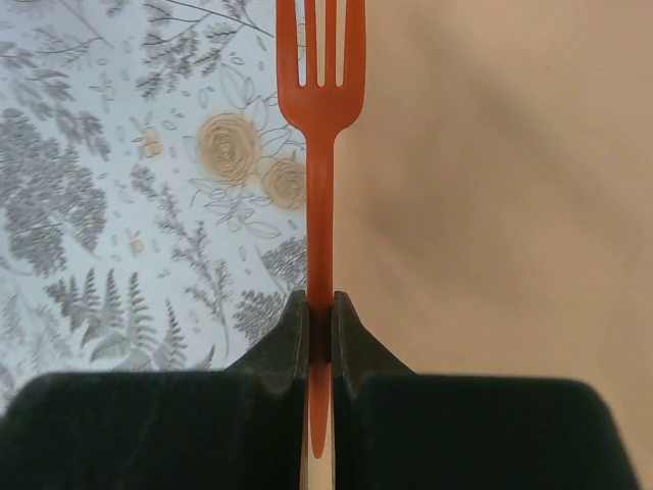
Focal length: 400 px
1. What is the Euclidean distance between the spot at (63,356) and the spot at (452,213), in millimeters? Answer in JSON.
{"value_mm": 306}
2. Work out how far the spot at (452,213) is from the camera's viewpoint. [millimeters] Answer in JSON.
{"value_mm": 196}
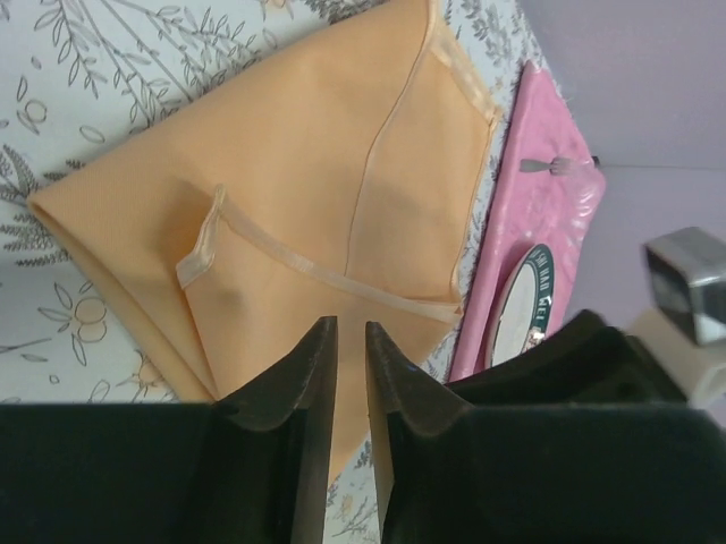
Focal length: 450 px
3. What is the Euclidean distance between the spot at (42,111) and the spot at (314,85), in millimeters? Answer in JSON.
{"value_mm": 119}
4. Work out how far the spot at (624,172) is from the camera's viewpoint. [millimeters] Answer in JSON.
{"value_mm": 754}
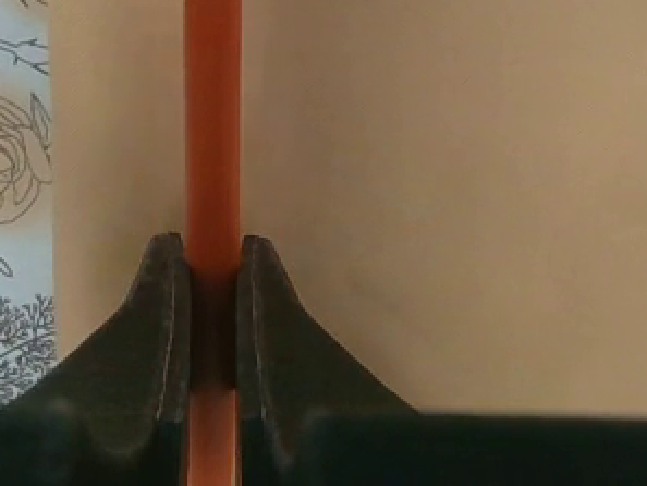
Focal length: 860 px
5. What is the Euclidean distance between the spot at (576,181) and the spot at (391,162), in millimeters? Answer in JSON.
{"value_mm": 31}
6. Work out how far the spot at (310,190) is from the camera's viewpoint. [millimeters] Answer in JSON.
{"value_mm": 152}
